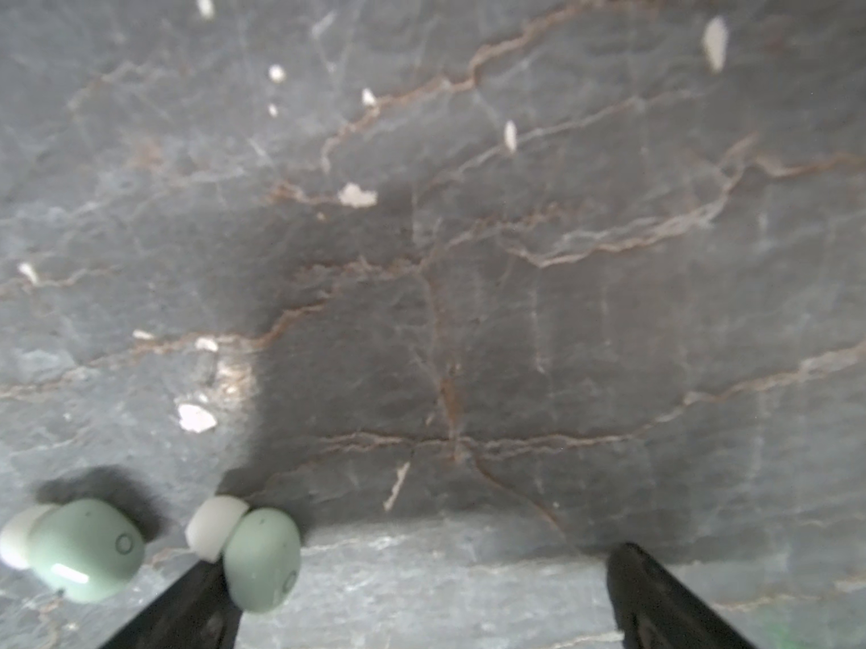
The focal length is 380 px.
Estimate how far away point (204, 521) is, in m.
0.090
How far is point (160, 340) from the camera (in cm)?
7.4
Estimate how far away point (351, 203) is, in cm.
6.6
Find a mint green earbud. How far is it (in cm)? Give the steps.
Pixel: (77, 543)
Edge pixels: (21, 513), (132, 576)
Size in pixels = sqrt((132 - 21)^2 + (576 - 513)^2) = 128 px
Actual size ≈ 2.7 cm
Depth = focal length * actual size / size in pixels = 380 * 2.7 / 128 = 8.0 cm
